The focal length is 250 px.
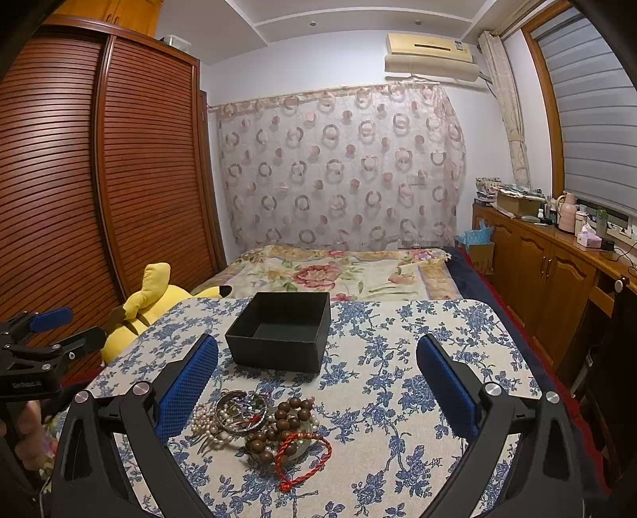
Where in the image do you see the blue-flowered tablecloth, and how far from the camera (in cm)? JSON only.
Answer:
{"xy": [398, 358], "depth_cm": 31.5}

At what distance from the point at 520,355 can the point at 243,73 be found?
2.815 m

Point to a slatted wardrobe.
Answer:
(80, 179)

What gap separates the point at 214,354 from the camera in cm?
10.8

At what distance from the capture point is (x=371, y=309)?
438 mm

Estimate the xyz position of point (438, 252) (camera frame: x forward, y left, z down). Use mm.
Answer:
(1401, -755, -104)

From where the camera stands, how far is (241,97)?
190.7cm

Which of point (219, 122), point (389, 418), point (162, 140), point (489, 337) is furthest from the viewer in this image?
point (219, 122)

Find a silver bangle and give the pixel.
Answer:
[241, 411]

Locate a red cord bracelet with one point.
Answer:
(303, 452)

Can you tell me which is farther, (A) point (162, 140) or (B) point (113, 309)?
(A) point (162, 140)

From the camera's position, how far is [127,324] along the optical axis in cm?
56.1

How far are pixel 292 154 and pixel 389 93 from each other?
41.87 inches

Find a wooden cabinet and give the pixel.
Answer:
(557,267)

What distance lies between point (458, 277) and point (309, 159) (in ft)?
5.260

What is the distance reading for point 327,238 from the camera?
2.293m

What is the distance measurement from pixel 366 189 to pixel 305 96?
3.456 ft

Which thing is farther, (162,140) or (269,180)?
(269,180)

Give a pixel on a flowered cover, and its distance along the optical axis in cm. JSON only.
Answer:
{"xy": [339, 274], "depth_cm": 129.5}

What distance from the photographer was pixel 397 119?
5.838 feet

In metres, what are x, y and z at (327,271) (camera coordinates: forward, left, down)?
(1.345, -0.052, 0.012)

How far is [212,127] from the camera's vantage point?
200.2cm

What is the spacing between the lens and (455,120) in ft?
5.417
